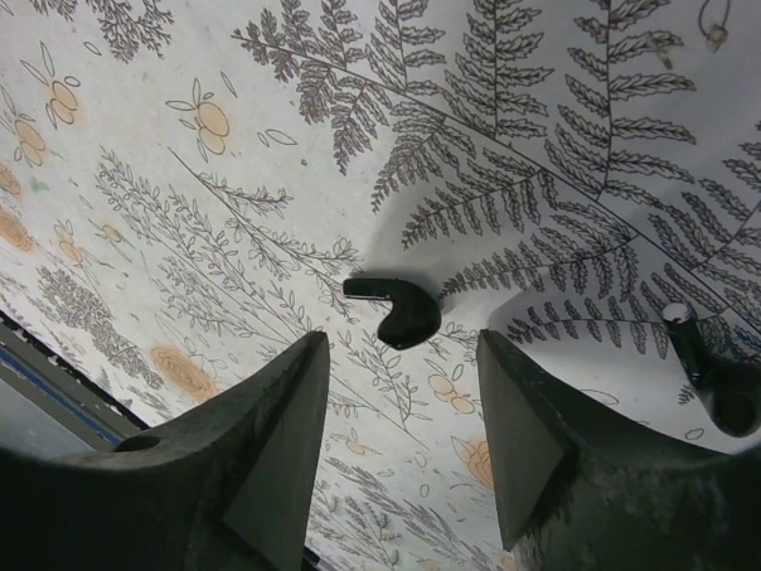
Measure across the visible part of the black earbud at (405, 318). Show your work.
True size ≈ 2.3 cm
Opposite edges: (374, 277), (423, 342)
Size in the image = √((423 − 374)² + (342 − 277)²) = 81 px
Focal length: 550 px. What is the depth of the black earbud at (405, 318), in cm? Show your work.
Depth = focal length × true size ÷ size in the image = 550 × 2.3 ÷ 81 = 15.6 cm
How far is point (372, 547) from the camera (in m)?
0.308
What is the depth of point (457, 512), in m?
0.233
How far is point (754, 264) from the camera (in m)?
0.106
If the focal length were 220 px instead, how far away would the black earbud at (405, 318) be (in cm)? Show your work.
Depth = focal length × true size ÷ size in the image = 220 × 2.3 ÷ 81 = 6.2 cm
